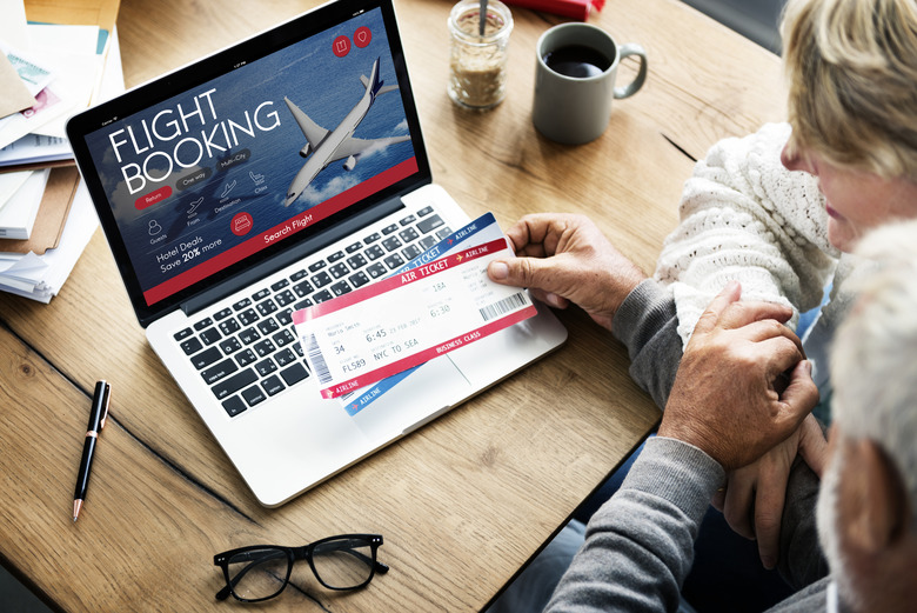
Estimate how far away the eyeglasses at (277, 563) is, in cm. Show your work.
Edge pixels: (220, 589), (388, 570)
Physical size ≈ 13.5 cm
Size in the image = √((388 − 220)² + (589 − 570)²) = 169 px
Focal length ≈ 1530 px
Distance from the camera = focal length × physical size / size in the image = 1530 × 13.5 / 169 = 122.2 cm
